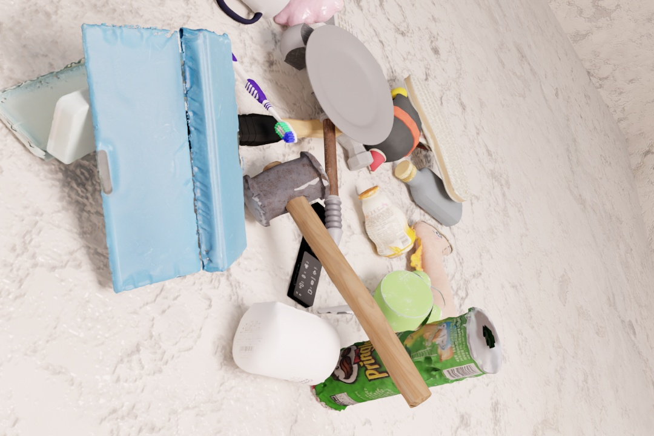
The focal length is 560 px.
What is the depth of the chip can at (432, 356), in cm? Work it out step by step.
Edges: (312, 387), (500, 342)
True size parallel to the image plane: about 22.0 cm
Size in pixels = sqrt((500 - 312)^2 + (387 - 342)^2) = 193 px
Depth = focal length * true size / size in pixels = 560 * 22.0 / 193 = 63.8 cm
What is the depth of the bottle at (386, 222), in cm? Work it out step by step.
Edges: (366, 189), (402, 254)
True size parallel to the image plane: about 11.3 cm
Size in pixels = sqrt((402 - 366)^2 + (254 - 189)^2) = 74 px
Depth = focal length * true size / size in pixels = 560 * 11.3 / 74 = 85.5 cm
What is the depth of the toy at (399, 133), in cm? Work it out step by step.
Edges: (407, 92), (370, 169)
True size parallel to the image plane: about 14.0 cm
Size in pixels = sqrt((407 - 370)^2 + (169 - 92)^2) = 85 px
Depth = focal length * true size / size in pixels = 560 * 14.0 / 85 = 92.2 cm
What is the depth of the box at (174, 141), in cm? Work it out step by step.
Edges: (155, 28), (184, 275)
True size parallel to the image plane: about 23.5 cm
Size in pixels = sqrt((184 - 155)^2 + (275 - 28)^2) = 249 px
Depth = focal length * true size / size in pixels = 560 * 23.5 / 249 = 52.9 cm
